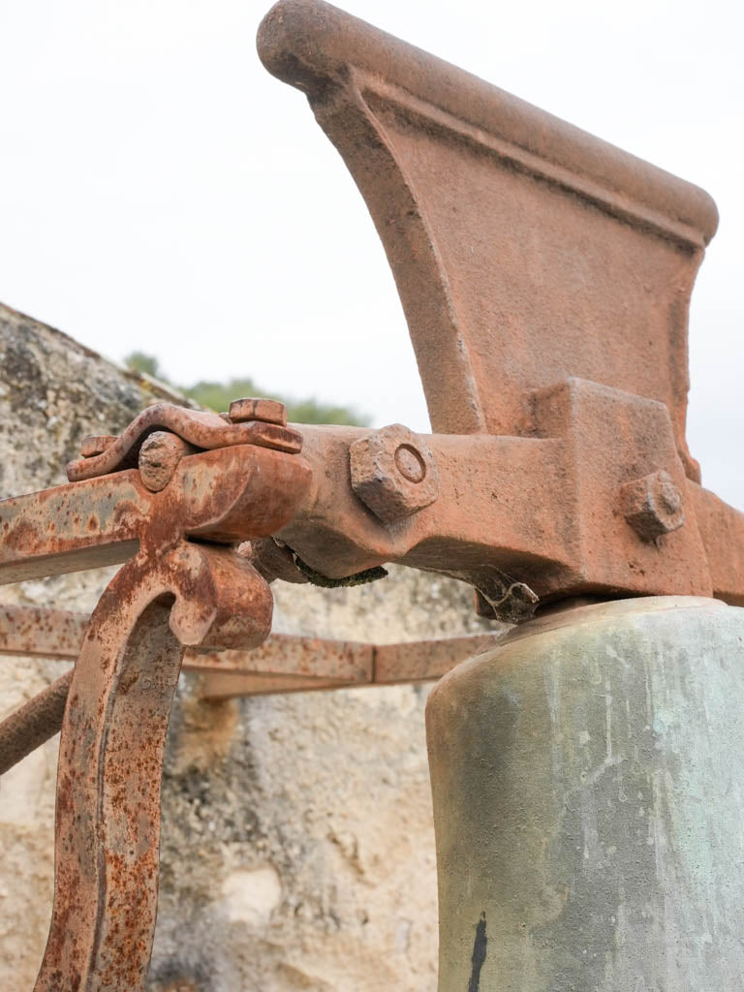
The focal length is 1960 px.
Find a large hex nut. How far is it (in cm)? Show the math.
Pixel: (394, 472)
Opposite edges: (374, 431), (413, 512)
Span in the image = √((413 - 374)² + (512 - 431)²) = 90 px
Actual span ≈ 3.8 cm
Distance = focal length × actual span / span in the image = 1960 × 3.8 / 90 = 82.8 cm
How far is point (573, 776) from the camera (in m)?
0.85
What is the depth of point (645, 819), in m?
0.84
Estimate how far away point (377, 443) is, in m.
0.82
